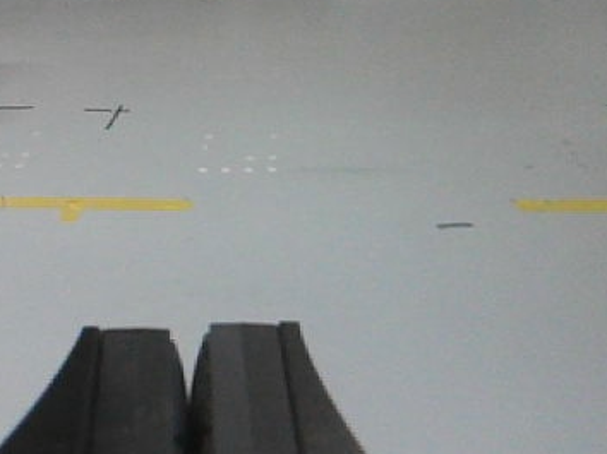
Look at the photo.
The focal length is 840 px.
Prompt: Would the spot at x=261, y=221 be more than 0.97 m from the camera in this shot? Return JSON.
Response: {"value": true}

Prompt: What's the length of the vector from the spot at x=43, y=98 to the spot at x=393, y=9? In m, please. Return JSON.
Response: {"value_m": 1.14}

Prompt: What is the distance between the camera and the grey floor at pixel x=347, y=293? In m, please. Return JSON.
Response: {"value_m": 1.53}

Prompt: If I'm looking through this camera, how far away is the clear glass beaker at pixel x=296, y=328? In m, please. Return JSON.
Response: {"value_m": null}

